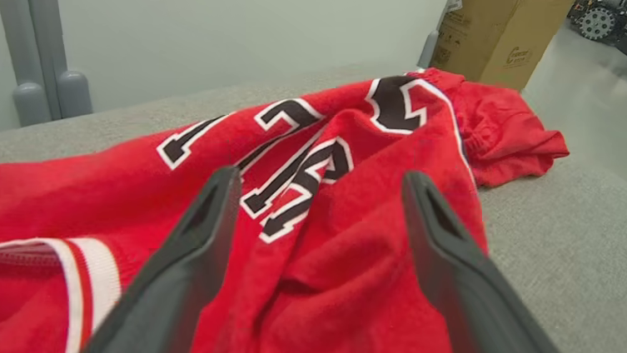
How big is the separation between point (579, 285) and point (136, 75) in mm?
566

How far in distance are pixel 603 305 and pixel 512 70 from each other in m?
1.01

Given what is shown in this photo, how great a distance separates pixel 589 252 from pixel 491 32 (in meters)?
0.86

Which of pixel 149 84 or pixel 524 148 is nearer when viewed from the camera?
pixel 524 148

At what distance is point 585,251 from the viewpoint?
264 millimetres

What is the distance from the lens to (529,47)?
107.7 centimetres

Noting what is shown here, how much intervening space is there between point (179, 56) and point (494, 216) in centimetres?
50.6

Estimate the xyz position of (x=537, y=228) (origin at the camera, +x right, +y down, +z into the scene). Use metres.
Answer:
(0.143, 0.034, 0.266)

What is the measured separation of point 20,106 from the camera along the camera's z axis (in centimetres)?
48.4

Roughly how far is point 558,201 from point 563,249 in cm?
5.0

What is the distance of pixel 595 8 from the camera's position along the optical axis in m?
2.11

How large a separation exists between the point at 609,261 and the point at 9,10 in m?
0.59

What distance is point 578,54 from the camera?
192.6cm

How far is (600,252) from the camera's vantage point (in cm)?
26.7

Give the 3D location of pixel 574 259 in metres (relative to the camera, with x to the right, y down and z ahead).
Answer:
(0.160, 0.051, 0.255)

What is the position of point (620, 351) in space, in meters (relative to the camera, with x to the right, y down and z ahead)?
(0.162, 0.093, 0.217)

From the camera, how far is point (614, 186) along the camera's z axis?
0.34m

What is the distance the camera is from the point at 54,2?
44.4 cm

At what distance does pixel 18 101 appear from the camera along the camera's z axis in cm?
47.8
